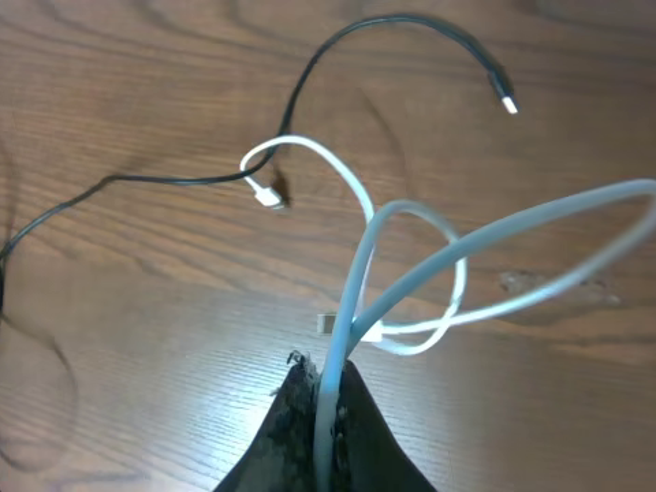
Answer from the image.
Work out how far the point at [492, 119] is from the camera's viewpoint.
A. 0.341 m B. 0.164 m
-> A
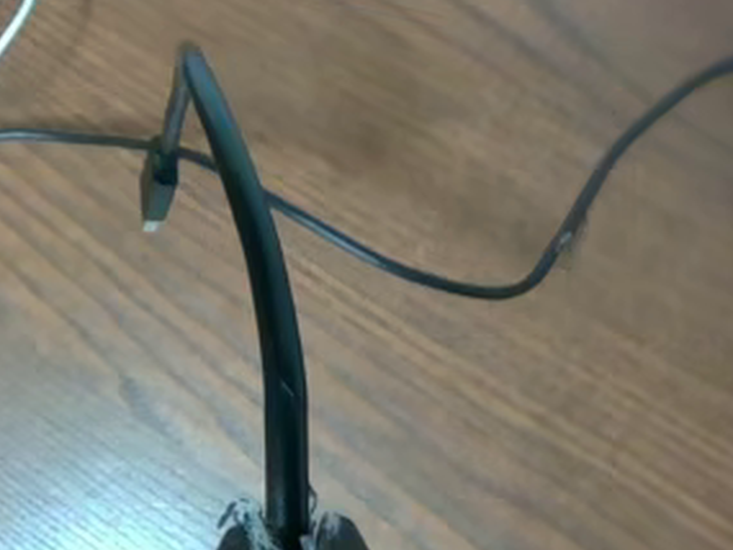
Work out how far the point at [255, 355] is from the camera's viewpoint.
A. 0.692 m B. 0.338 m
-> B
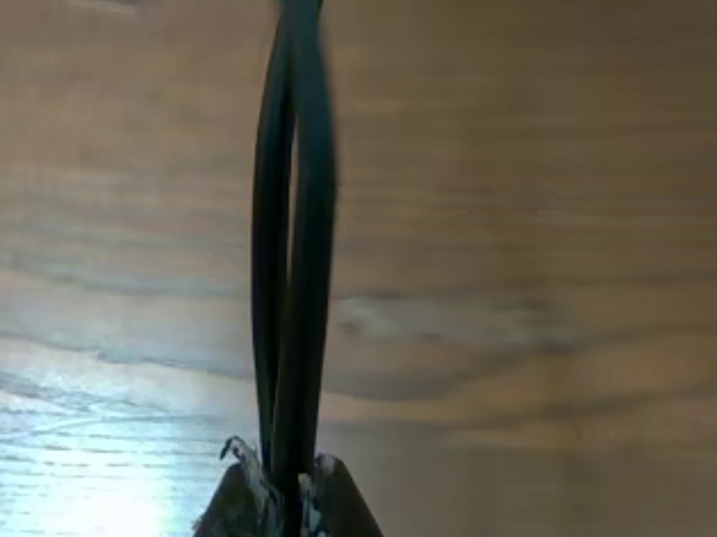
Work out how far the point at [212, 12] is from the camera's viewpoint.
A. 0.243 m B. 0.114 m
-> A
